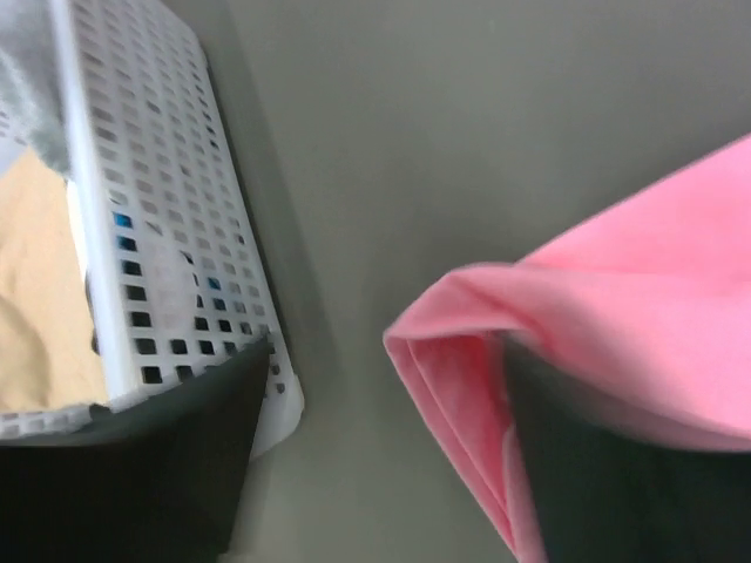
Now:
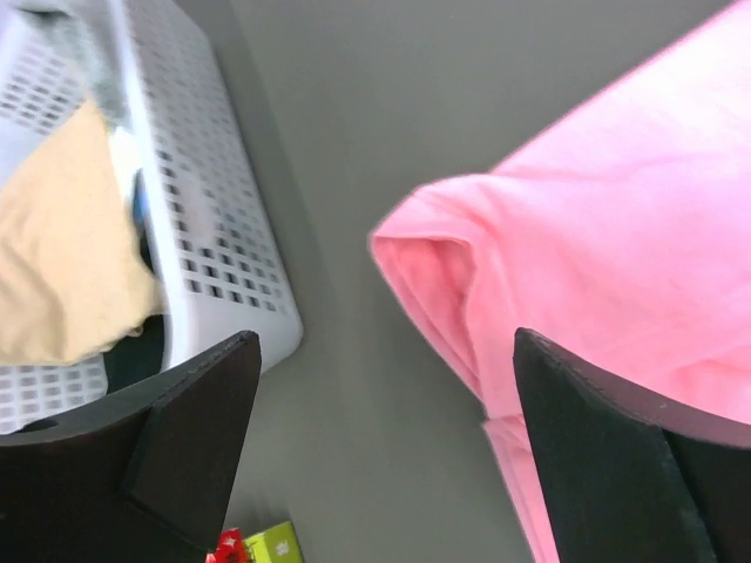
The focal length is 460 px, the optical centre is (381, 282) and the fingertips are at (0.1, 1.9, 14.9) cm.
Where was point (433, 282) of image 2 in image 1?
[462, 384]
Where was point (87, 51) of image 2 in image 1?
[19, 89]
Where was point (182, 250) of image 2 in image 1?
[140, 355]
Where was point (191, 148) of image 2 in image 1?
[164, 197]
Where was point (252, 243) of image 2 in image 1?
[242, 309]
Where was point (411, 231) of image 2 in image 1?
[431, 329]
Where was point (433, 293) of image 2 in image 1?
[461, 400]
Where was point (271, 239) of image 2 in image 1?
[267, 294]
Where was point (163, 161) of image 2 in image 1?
[121, 228]
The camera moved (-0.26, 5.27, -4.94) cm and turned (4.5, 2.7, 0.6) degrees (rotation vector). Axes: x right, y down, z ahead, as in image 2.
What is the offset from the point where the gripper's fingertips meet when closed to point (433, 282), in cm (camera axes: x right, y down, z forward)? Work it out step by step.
Match in image 1: (462, 384)
Lens distortion: small
With the camera's turn undone = (462, 384) rotated by (-4.5, -2.7, -0.6) degrees = (443, 421)
Parallax in y = 421 - 282 = 139 px
Pixels from centre = 421 - 282 = 139 px
Depth = (focal length · move down - pixels from centre · move ahead) / parallax = (460 · 5.27 - 139 · (-4.94)) / 139 = (2424.2 - (-686.66)) / 139 = 3110.86 / 139 = 22.4 cm
Right of the camera = (x - centre x) · depth / focal length = (433 - 381) · 22.4 / 460 = 2.5 cm
Down from the camera = (y - centre y) · depth / focal length = (282 - 282) · 22.4 / 460 = 0.0 cm
Offset = (right, down, depth) - fingertips = (2.5, 0.0, 22.4) - (0.1, 1.9, 14.9) = (2.4, -1.9, 7.5) cm
Between the fingers? no
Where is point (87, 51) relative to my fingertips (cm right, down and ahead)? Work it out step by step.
Match in image 1: (19, 89)
Lens distortion: small
With the camera's turn undone = (19, 89) rotated by (-4.5, -2.7, -0.6) degrees = (-8, 128)
Parallax in x = -8 - 87 = -95 px
Pixels from centre = -8 - 381 = -389 px
Depth = (focal length · move right - pixels from centre · move ahead) / parallax = (460 · (-0.26) - (-389) · (-4.94)) / (-95) = (-119.6 - 1921.66) / (-95) = -2041.26 / (-95) = 21.5 cm
Right of the camera ≈ -14.0 cm
Down from the camera ≈ -11.0 cm
Offset = (right, down, depth) - fingertips = (-14.0, -11.0, 21.5) - (0.1, 1.9, 14.9) = (-14.1, -12.9, 6.6) cm
Between the fingers? no
